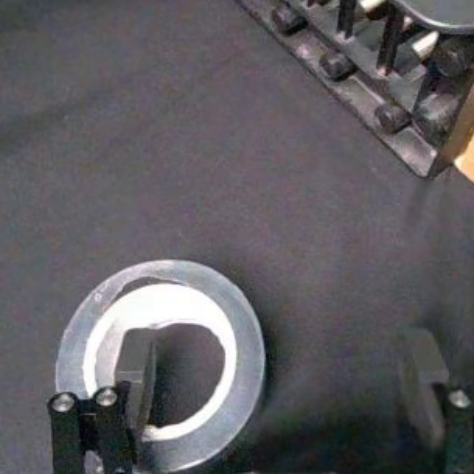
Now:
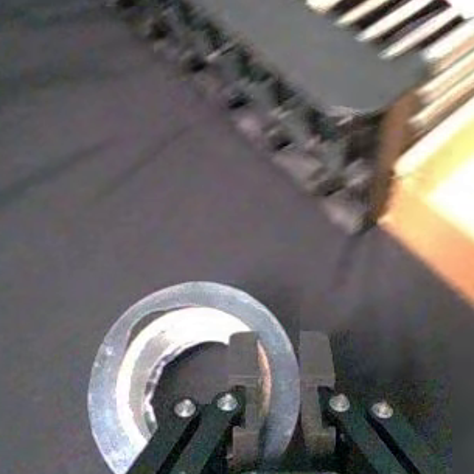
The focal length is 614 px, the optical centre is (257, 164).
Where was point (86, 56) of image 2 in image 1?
out of view
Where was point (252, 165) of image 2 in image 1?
[310, 96]
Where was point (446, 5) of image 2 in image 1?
out of view
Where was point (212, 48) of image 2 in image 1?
out of view
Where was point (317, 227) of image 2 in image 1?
[383, 168]
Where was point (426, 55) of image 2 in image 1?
out of view
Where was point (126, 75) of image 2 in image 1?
out of view
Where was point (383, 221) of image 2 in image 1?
[461, 161]
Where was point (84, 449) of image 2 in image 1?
hidden
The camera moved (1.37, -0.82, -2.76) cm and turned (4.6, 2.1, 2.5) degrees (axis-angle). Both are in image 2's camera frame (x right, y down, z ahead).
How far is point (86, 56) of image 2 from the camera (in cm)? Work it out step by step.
In image 1: out of view, so can't triangulate
Estimated depth ≈ 32.4 cm
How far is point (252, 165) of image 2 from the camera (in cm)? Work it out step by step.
In image 1: (310, 96)
Lens distortion: small
Corrected for the turn = (310, 96) rotated by (-4.6, -2.1, -2.5) degrees = (285, 144)
Parallax in x = 285 − 252 = 33 px
Pixels from centre = 285 − 257 = 28 px
Depth = (focal length × move right − pixels from centre × move ahead) ÷ parallax = (614 × 1.37 − 28 × (-2.76)) ÷ 33 = (841.18 − (-77.28)) ÷ 33 = 918.46 ÷ 33 = 27.8 cm
